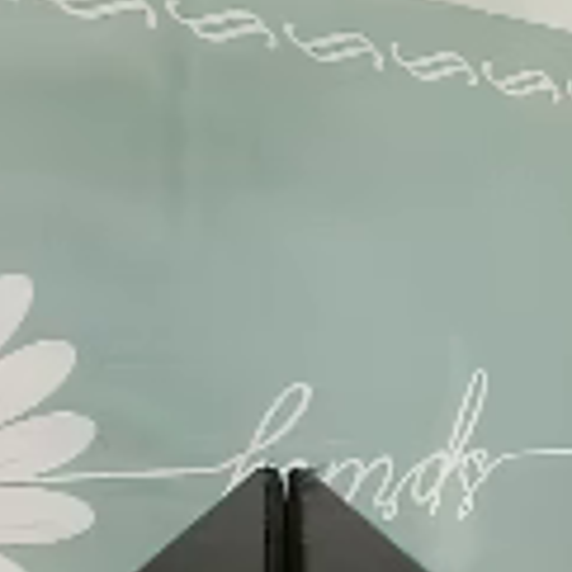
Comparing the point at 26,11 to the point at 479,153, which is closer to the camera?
the point at 26,11

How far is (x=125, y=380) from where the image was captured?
283 millimetres

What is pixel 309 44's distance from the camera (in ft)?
1.020

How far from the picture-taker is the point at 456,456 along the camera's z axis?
341 millimetres

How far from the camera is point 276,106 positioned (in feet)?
1.003

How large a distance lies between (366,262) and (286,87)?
0.177 ft

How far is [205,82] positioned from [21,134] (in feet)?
0.169

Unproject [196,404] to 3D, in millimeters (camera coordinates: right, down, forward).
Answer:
(-23, 31, 294)

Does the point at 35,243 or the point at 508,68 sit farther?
the point at 508,68

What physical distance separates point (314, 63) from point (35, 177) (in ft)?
0.283

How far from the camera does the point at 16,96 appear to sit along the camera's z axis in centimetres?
26.8

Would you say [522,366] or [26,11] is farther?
[522,366]

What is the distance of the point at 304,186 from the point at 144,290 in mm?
56

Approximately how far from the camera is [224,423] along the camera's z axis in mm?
298

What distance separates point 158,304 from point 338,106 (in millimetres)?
77

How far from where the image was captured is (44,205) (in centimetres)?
27.2

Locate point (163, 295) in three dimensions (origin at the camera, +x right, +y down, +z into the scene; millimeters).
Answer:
(-31, 2, 289)

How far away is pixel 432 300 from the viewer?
13.19 inches

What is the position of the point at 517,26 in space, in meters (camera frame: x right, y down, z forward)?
(0.071, -0.080, 0.352)

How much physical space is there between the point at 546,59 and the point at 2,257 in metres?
0.185

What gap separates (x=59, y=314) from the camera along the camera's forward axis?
0.274 m
